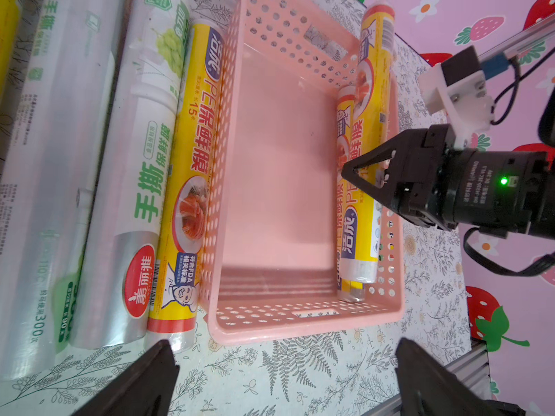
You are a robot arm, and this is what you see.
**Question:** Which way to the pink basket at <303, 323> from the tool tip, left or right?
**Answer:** right

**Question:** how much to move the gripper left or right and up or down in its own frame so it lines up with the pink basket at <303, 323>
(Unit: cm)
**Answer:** right by 1.2 centimeters, down by 9.2 centimeters

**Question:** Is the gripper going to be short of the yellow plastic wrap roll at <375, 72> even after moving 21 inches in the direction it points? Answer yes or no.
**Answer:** no

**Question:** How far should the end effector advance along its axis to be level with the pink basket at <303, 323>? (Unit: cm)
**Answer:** 8.5 centimeters

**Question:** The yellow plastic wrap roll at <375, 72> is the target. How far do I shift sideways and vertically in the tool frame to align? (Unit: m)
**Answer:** right by 0.102 meters, up by 0.104 meters

